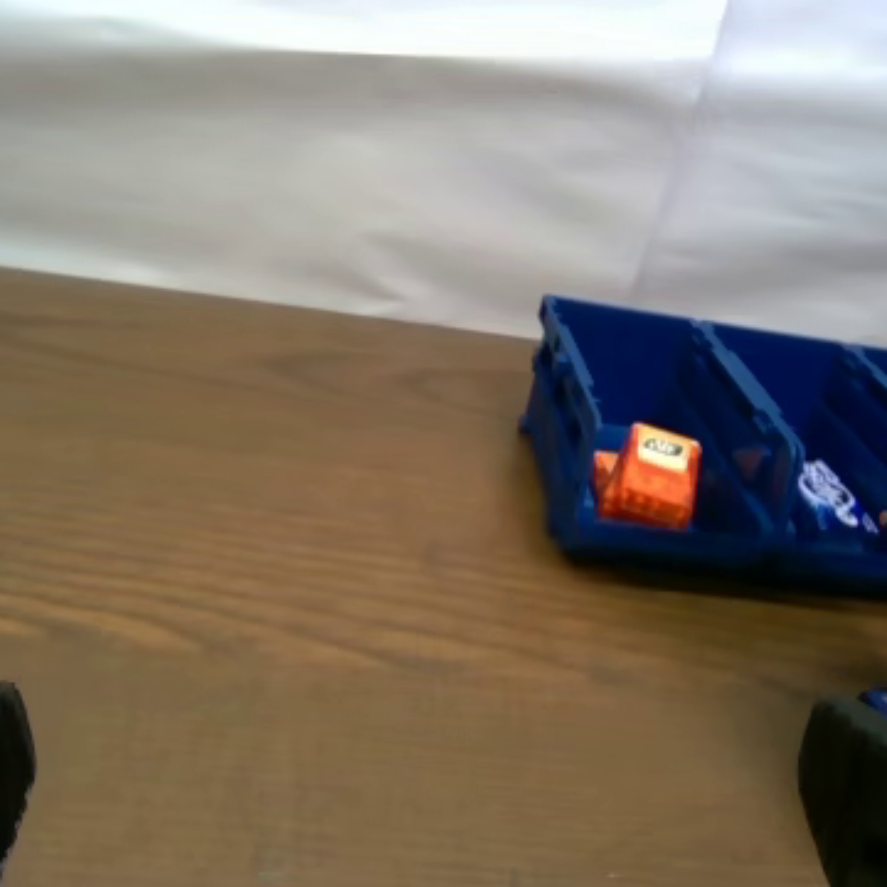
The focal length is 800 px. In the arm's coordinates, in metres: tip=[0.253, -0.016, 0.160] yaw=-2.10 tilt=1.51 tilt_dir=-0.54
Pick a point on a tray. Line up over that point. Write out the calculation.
Tray: pixel (713, 540)
Where the gripper would land: below the image
Error right in the image ≈ 0.155 m
Error up in the image ≈ 0.247 m
Image right, in the arm's axes = (cos(yaw), sin(yaw)) = (cos(-2.10), sin(-2.10)) = (-0.505, -0.863)
Image up, in the arm's axes = (-sin(yaw), cos(yaw)) = (0.863, -0.505)
Move = error right × image right + error up × image up = 0.155 × (-0.505, -0.863) + 0.247 × (0.863, -0.505) = (0.135, -0.259) m
Goal = tip + move = (0.253, -0.016) + (0.135, -0.259) = (0.388, -0.275) m
Distance to move = √(0.135² + (-0.259)²) = 0.292 m
Lined up to begin with (within 0.02 m)? 0.292 ≥ 0.02, so no
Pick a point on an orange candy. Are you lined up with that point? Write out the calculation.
Orange candy: pixel (651, 476)
Where the gripper would land: below the image
Error right in the image ≈ 0.127 m
Error up in the image ≈ 0.275 m
Image right, in the arm's axes = (cos(yaw), sin(yaw)) = (cos(-2.10), sin(-2.10)) = (-0.505, -0.863)
Image up, in the arm's axes = (-sin(yaw), cos(yaw)) = (0.863, -0.505)
Move = error right × image right + error up × image up = 0.127 × (-0.505, -0.863) + 0.275 × (0.863, -0.505) = (0.173, -0.248) m
Goal = tip + move = (0.253, -0.016) + (0.173, -0.248) = (0.426, -0.264) m
Distance to move = √(0.173² + (-0.248)²) = 0.302 m
Lined up (within 0.02 m)? 0.302 ≥ 0.02, so no
